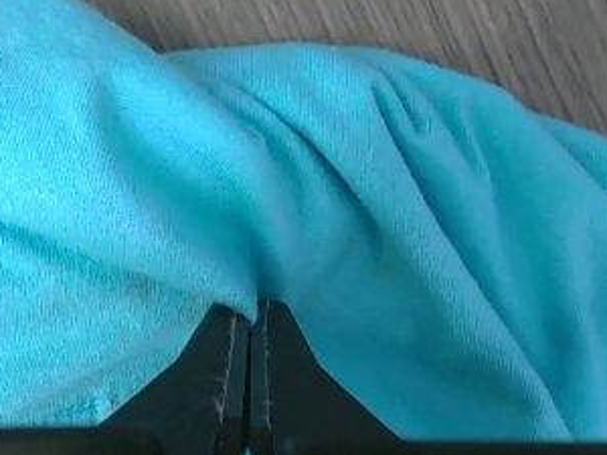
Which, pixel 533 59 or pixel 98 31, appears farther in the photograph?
pixel 533 59

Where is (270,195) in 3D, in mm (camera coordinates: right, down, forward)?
(-6, -6, 137)

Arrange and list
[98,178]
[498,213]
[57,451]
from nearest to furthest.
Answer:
[57,451], [98,178], [498,213]

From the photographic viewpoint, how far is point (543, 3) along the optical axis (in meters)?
0.16

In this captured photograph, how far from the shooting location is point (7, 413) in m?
0.15

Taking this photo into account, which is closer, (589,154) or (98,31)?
(98,31)

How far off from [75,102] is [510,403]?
93 millimetres

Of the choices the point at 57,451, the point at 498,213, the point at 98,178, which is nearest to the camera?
the point at 57,451

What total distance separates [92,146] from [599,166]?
0.10m

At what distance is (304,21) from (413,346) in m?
0.07

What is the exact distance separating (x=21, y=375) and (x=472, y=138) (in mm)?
95

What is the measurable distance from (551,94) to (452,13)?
0.03 meters

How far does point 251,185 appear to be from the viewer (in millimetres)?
136

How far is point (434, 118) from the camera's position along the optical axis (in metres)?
0.15

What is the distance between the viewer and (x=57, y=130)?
0.13 m

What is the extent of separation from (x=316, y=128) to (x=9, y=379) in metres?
0.07

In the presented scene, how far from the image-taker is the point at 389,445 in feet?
0.11

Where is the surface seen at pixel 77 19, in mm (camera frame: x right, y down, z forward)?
(-39, -36, 136)

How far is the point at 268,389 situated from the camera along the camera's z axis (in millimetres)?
98

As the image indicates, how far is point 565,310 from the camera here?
0.15 meters

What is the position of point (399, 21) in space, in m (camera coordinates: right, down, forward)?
(0.020, -0.042, 0.164)

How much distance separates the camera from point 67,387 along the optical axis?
0.14 m
